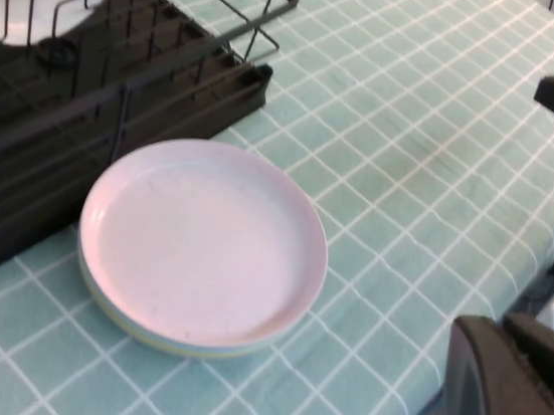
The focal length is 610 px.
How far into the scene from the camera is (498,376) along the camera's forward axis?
9.1 centimetres

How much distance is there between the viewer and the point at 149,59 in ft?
2.061

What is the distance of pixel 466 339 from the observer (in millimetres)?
108

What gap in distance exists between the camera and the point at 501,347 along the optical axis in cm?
9.9

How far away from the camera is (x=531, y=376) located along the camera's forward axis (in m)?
0.091

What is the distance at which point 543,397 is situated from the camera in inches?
3.36

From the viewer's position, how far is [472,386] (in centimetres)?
10.1

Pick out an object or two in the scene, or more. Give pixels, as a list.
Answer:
- rack (62,109)
